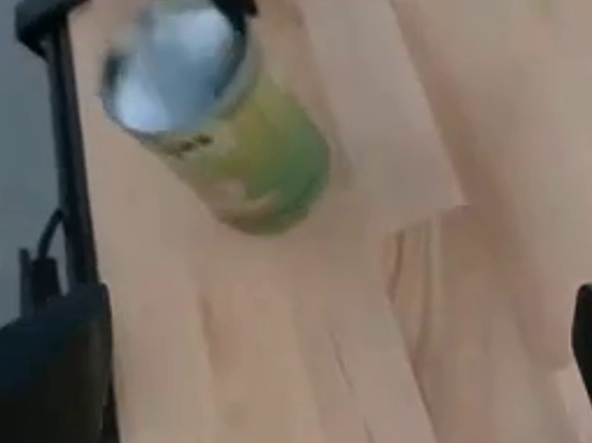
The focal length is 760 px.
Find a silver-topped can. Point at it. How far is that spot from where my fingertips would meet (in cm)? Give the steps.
Where the fingertips would meet: at (354, 313), depth: about 10.9 cm
Silver-topped can: at (192, 96), depth: about 29.5 cm
Ahead = object depth - fingertip depth = 29.5 - 10.9 = 18.6 cm
Right of the fingertips: about -4.5 cm
Down from the fingertips: about -5.2 cm
Distance = sqrt(ahead^2 + right^2 + down^2) = sqrt(18.6^2 + (-4.5)^2 + (-5.2)^2) = 19.8 cm
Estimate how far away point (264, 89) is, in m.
0.307
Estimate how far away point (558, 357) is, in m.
0.292
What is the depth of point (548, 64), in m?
0.338
